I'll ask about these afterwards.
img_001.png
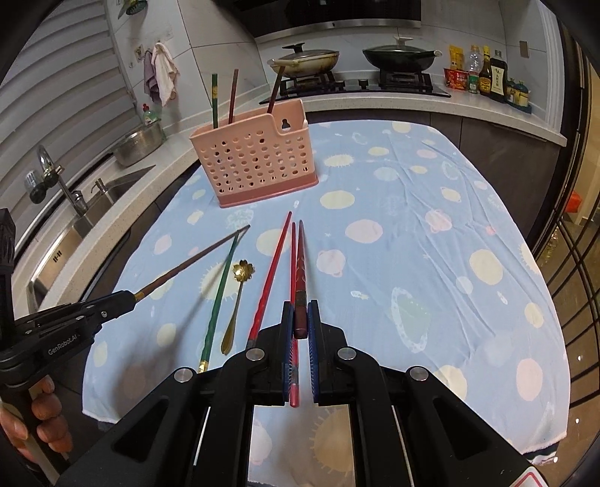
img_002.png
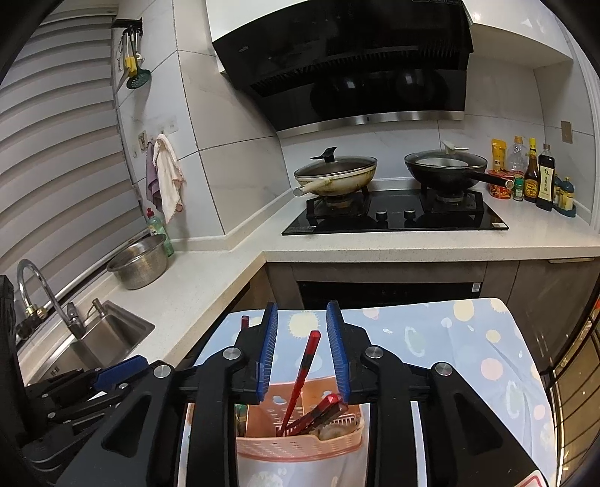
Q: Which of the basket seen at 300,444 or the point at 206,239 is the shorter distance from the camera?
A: the basket seen at 300,444
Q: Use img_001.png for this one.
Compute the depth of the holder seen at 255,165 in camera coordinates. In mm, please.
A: 347 mm
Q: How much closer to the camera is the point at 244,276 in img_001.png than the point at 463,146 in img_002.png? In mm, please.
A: 517 mm
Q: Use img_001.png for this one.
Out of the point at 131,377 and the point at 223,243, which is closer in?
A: the point at 131,377
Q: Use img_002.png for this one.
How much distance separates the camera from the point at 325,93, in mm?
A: 795 mm
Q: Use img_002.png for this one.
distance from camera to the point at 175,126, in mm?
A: 610 mm
